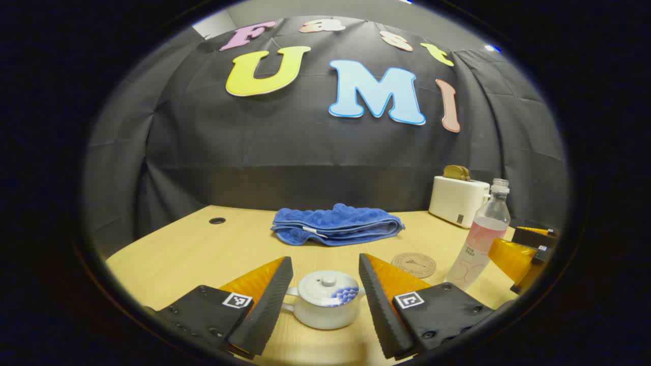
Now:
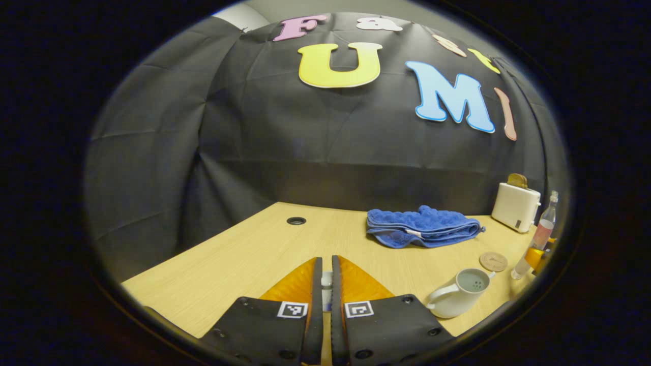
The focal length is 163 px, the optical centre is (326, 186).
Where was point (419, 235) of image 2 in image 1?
[315, 232]
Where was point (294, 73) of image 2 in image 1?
[223, 83]
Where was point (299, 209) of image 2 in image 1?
[224, 211]
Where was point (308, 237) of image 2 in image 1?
[221, 235]
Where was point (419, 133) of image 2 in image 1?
[332, 131]
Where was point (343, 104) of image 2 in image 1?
[259, 109]
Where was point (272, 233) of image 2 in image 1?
[192, 232]
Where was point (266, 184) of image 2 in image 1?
[198, 189]
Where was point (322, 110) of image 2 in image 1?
[240, 116]
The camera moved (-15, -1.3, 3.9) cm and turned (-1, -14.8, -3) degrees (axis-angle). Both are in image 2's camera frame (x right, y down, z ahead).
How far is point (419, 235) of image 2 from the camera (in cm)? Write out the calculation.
In image 1: (315, 232)
Lens distortion: too large to triangulate
Depth by eye ≈ 32.1 cm
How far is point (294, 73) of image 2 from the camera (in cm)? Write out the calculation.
In image 1: (223, 83)
Lens distortion: too large to triangulate
Depth by eye ≈ 47.8 cm
